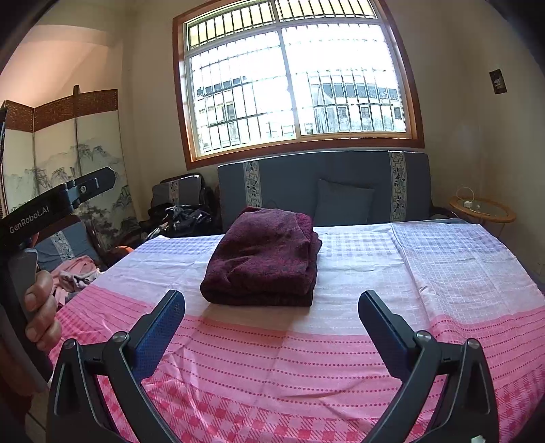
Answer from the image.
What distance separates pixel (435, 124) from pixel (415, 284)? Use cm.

151.7 cm

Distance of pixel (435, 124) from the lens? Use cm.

106.9 cm

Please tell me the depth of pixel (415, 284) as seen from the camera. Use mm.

346 mm

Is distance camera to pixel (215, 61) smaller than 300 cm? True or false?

true

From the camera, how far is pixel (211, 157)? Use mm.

1558 mm

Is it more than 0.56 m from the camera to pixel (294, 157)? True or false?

true

